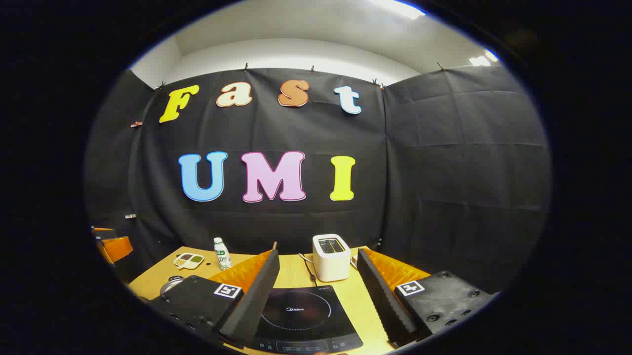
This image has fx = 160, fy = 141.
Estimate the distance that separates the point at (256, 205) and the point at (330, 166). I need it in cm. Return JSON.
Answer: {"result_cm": 54.1}
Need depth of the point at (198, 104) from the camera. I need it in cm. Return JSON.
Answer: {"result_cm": 73.6}
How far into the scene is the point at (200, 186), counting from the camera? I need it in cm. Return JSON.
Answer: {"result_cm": 78.9}
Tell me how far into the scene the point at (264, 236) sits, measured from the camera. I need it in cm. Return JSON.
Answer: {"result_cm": 90.3}
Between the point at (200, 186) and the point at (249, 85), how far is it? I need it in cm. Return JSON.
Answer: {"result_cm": 85.7}
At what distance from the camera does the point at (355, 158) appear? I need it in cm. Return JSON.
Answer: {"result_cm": 108.9}
